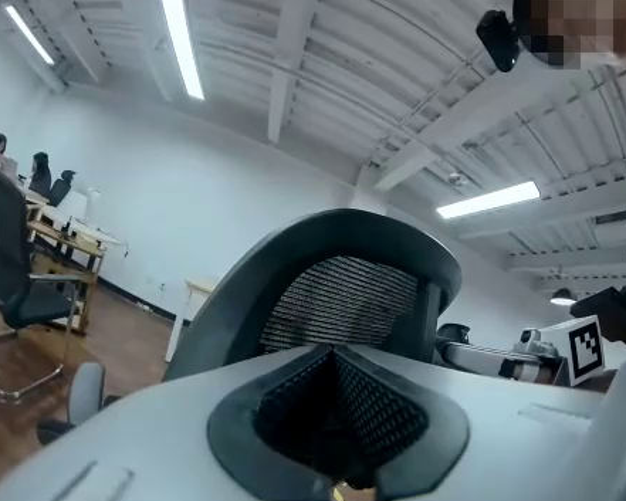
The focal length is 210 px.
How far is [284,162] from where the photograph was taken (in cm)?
275.5

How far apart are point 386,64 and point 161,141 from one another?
2.82m

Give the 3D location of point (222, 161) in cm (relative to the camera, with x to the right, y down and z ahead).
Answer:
(-118.9, -115.3, 255.6)

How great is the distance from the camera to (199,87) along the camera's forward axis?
155.4 cm

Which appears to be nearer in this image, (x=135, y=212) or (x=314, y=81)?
(x=314, y=81)

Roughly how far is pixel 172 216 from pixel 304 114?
2.04 metres

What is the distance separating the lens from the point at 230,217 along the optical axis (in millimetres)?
2559

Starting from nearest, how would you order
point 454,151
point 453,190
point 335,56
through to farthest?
point 335,56, point 454,151, point 453,190

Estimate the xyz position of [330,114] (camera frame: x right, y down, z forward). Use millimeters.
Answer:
(181, -1573, 2201)

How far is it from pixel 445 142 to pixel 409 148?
583 millimetres

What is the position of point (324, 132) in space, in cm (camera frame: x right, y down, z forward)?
(13.5, -153.7, 256.2)

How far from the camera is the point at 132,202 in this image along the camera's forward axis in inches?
88.37

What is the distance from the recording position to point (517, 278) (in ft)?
12.36

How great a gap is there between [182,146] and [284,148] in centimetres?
136.9

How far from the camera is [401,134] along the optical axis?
6.882 feet

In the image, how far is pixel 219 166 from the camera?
2.55 metres

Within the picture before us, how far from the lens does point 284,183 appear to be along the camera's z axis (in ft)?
9.01

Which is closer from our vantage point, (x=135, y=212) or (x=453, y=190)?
(x=135, y=212)

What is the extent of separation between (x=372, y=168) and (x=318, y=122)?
39.07 inches

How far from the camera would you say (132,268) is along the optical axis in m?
2.21

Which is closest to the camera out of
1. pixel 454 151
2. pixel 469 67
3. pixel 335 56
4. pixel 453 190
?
pixel 469 67

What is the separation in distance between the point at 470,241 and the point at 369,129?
2.88 metres

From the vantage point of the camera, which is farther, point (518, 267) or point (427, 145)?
point (518, 267)
